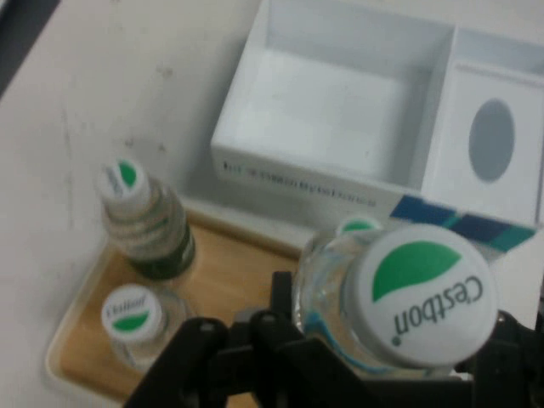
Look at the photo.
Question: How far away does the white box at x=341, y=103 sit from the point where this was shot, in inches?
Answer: About 22.1 in.

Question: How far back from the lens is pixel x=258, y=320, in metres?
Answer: 0.135 m, roughly.

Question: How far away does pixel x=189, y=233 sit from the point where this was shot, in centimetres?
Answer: Roughly 42.5 cm.

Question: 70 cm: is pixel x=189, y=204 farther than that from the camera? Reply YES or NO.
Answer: NO

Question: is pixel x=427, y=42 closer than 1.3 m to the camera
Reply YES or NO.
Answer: YES

